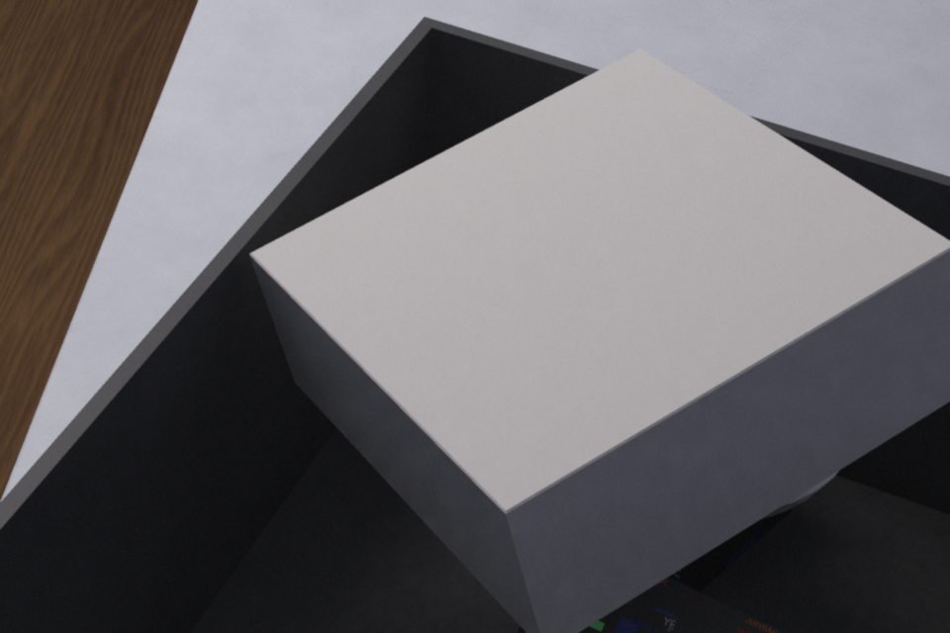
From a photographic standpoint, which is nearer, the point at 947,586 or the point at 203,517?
the point at 203,517

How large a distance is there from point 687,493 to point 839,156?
11.18 inches

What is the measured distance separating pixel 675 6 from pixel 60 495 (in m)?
0.833

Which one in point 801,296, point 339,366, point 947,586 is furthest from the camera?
point 947,586

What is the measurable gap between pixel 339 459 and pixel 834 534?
282mm

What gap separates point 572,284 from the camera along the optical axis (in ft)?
2.818

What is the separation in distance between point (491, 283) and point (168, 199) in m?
0.485

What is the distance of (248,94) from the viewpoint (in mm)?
1401

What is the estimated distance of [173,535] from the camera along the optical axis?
966 mm

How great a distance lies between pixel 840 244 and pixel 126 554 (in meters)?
0.352

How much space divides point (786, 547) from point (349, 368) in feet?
1.149

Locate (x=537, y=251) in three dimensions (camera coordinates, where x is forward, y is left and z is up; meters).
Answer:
(0.882, -0.028, 0.029)

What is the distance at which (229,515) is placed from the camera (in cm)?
103.0

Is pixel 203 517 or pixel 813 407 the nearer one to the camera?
pixel 813 407

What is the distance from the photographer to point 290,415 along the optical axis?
3.511 feet

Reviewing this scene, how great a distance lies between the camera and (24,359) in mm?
2404

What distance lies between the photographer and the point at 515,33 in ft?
4.874

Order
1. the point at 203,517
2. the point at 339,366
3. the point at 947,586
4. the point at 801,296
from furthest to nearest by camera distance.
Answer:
the point at 947,586 → the point at 203,517 → the point at 339,366 → the point at 801,296

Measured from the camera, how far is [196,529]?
99.2 centimetres

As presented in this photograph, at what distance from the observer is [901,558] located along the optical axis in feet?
3.643

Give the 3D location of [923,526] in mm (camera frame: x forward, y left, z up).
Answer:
(1130, -254, -119)

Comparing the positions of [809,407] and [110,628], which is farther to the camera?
[110,628]

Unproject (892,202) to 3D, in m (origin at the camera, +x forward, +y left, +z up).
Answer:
(1.029, -0.215, 0.059)
